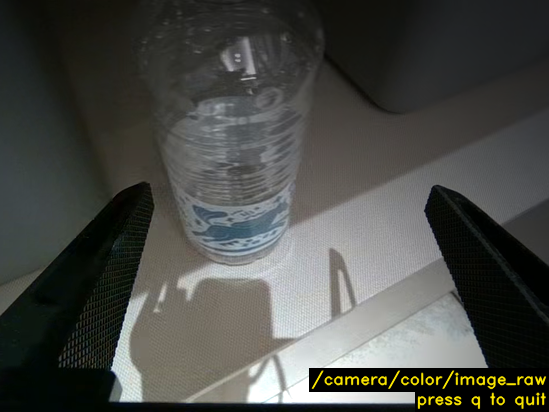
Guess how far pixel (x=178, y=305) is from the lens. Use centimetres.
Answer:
The depth is 24.7 centimeters.
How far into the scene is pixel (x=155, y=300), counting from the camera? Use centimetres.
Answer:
It's about 25.0 centimeters away.
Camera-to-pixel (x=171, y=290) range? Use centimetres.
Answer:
Somewhere near 25.4 centimeters.
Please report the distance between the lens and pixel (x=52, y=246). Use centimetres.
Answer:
24.9 centimeters or so.
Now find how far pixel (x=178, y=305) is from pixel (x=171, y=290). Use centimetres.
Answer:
~1.3 centimeters
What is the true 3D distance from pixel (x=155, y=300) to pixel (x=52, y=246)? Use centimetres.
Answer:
I'd say 8.0 centimeters.
